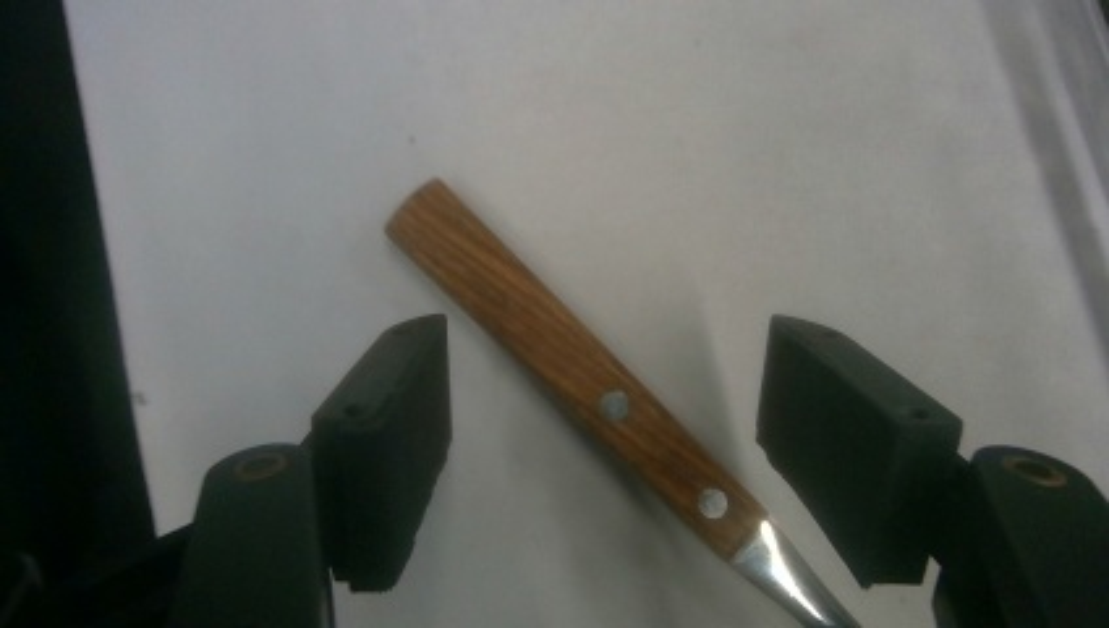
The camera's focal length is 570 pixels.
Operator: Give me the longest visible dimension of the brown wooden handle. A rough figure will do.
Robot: close to 10 centimetres
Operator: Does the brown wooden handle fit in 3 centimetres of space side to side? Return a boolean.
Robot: True
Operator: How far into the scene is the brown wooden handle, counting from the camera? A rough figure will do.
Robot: About 13 centimetres from the camera.
